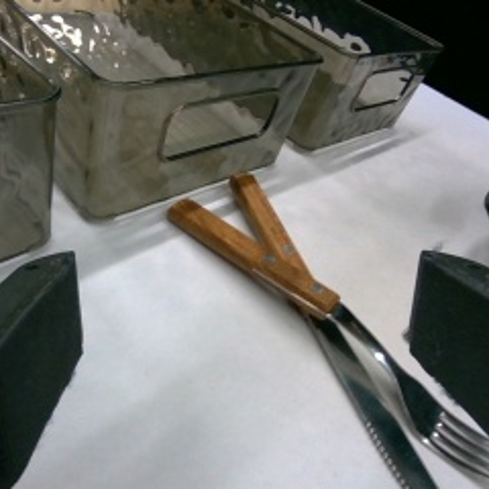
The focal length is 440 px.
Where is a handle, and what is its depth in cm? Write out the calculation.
Position in the image: (206, 229)
Endpoints: (172, 205), (333, 308)
Size in the image = √((333 − 172)² + (308 − 205)²) = 191 px
Physical size ≈ 9.7 cm
Distance = focal length × physical size / size in the image = 440 × 9.7 / 191 = 22.3 cm
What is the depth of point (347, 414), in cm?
18.4
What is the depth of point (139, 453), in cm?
15.2
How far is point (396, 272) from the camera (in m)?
0.262
